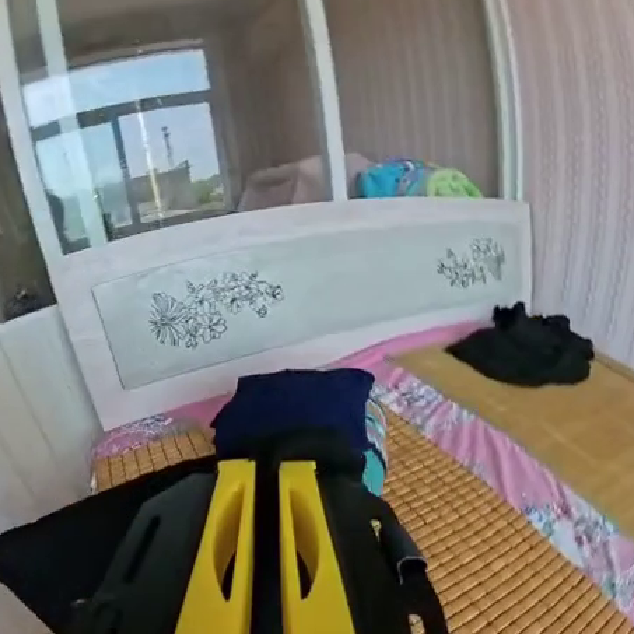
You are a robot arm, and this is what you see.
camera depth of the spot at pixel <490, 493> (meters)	0.94
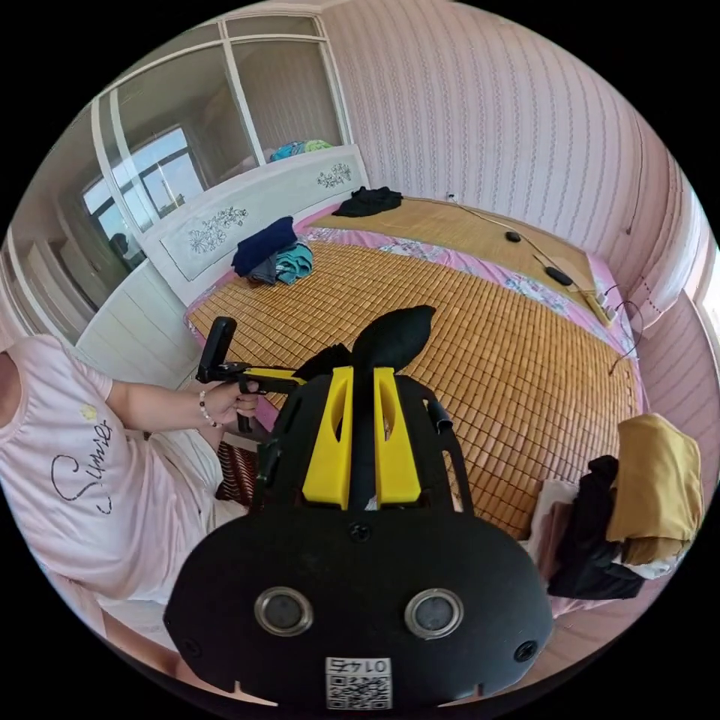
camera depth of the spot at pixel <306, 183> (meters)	1.30
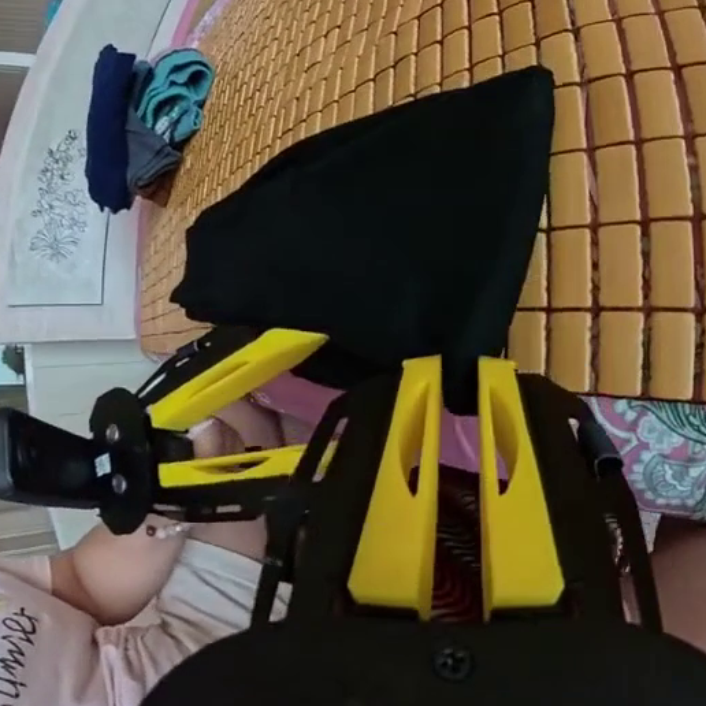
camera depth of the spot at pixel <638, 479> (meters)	0.16
